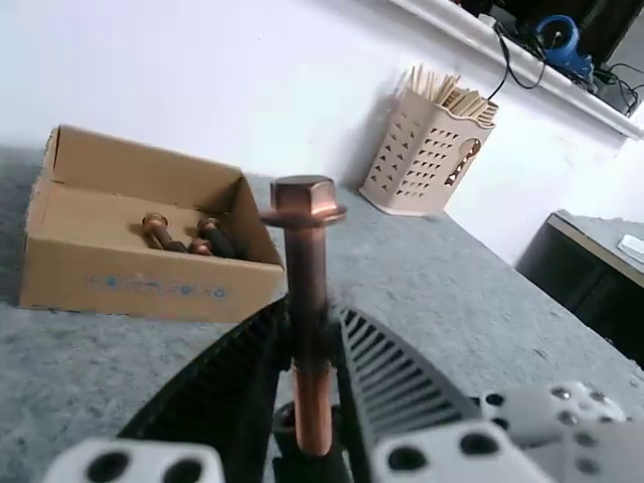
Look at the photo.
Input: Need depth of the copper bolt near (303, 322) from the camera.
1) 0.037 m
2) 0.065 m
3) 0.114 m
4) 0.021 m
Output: 3
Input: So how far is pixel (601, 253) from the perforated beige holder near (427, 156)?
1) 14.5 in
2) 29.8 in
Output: 2
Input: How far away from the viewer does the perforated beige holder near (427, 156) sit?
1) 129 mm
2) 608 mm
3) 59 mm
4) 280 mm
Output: 2
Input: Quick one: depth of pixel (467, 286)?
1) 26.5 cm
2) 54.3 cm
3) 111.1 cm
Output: 2
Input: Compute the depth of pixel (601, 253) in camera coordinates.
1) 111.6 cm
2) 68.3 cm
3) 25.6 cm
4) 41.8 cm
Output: 1
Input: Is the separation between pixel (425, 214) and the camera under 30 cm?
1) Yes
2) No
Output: 2
